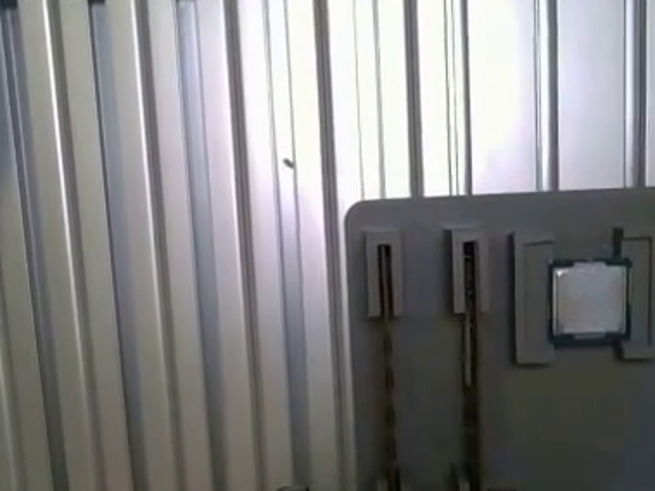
Estimate how far from the lens the cpu at (590, 301) is. No need to be exact. Tell me briefly. Estimated at 29 cm.
Pixel (152, 452) from the slatted desk at (142, 244), distance? No need to be exact. Tell me briefly. That's roughly 10 cm.
What distance is there between the cpu at (590, 301) and pixel (636, 109)? No need to be exact. Tell me briefly. They're about 9 cm apart.
For this image, determine the depth of pixel (334, 465). No need to be exact. Tell me briefly. 32 cm from the camera.
What's the range from the camera to pixel (152, 452)? No need to be exact. Tell me briefly. 32 cm from the camera.
The slatted desk at (142, 244) is how far from the camera? No need to be exact. Tell me briefly. Around 32 cm.
Are the camera and pixel (636, 109) separated by more than 48 cm? No.
What's the camera's distance to pixel (595, 408)? No need to be exact. Tell me briefly. Roughly 30 cm.
